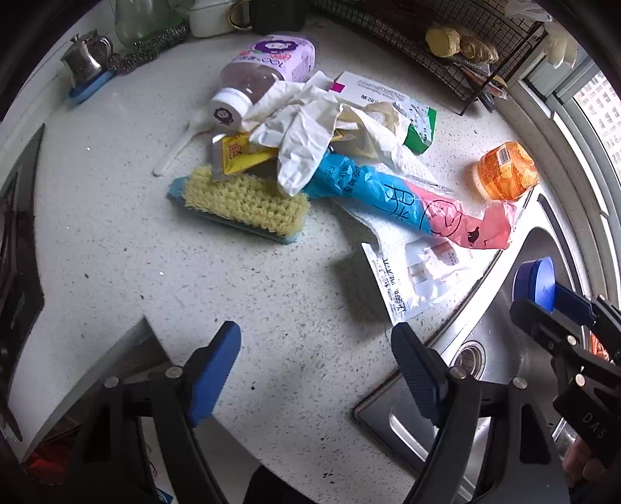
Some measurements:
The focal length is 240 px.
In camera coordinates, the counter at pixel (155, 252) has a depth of 6.2 inches.
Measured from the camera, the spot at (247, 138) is 6.4 inches away.
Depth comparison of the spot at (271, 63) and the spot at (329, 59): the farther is the spot at (329, 59).
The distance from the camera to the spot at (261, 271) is 6.5 inches.
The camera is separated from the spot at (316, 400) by 5.9 inches.
